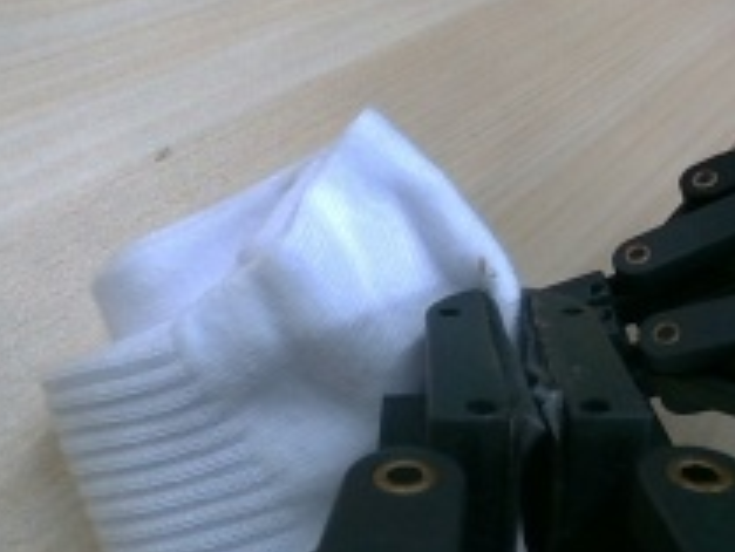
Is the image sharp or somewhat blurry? Somewhat blurry
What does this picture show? A black robotic gripper is closed on the edge of a white sock with a ribbed cuff, which lies on a light wood-grain surface.
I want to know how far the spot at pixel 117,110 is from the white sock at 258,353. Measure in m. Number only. 0.090
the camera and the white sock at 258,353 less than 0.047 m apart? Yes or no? no
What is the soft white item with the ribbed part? A white sock
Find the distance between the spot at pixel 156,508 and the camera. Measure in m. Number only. 0.095
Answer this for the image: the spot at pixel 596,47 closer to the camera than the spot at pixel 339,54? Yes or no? no
